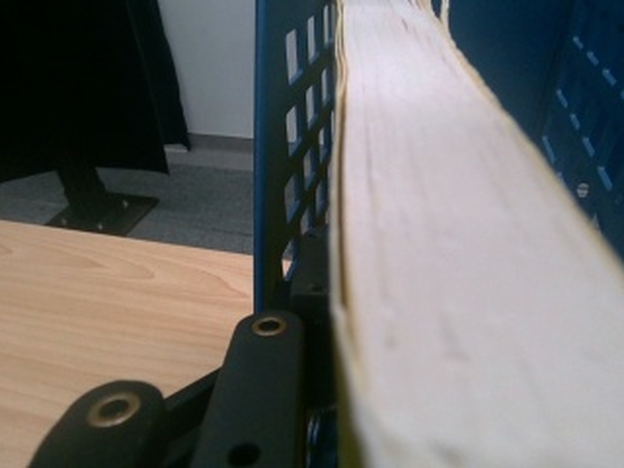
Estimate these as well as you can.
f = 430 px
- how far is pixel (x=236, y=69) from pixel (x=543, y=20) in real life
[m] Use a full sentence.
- Between pixel (x=543, y=20) and pixel (x=236, y=69), the distance is 1.667 m.
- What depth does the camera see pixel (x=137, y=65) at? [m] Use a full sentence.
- The distance between the camera and pixel (x=137, y=65) comes out to 1.185 m.
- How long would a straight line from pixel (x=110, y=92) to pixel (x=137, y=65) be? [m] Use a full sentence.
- As the crow flies, pixel (x=110, y=92) to pixel (x=137, y=65) is 0.141 m.
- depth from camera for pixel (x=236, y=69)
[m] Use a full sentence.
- The camera depth at pixel (x=236, y=69) is 1.676 m.
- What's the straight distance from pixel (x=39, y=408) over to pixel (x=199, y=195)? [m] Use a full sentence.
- Taking depth into account, pixel (x=39, y=408) and pixel (x=199, y=195) are 1.479 m apart.
